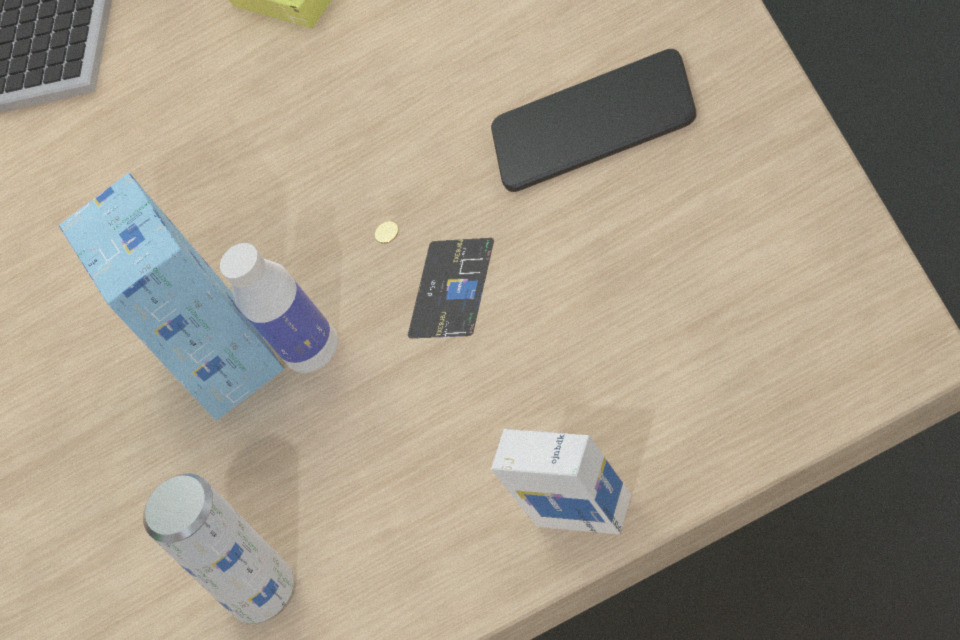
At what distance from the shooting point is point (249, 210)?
6.787 feet

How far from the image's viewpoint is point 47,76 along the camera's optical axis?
2.222m

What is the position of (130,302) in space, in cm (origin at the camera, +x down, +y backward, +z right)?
(-1.2, -184.6, -24.8)

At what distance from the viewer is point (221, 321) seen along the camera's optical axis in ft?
6.238

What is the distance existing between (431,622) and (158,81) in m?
0.618

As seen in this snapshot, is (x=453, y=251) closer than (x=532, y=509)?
No

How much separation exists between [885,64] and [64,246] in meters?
1.210

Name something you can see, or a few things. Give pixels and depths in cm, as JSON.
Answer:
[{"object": "bottle", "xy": [279, 309], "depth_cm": 189.3}, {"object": "can", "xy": [218, 548], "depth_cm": 176.8}]

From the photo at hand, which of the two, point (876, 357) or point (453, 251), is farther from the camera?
point (453, 251)

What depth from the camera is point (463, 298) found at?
6.343 feet

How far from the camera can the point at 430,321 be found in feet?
6.345

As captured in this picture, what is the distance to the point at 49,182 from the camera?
217.6 centimetres

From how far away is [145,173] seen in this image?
213.7 centimetres

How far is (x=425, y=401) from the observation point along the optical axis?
1.897 metres

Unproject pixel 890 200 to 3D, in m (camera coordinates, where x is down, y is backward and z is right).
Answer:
(-0.133, -2.895, 0.456)

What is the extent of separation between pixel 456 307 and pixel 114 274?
257mm

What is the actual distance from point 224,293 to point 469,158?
0.221 meters
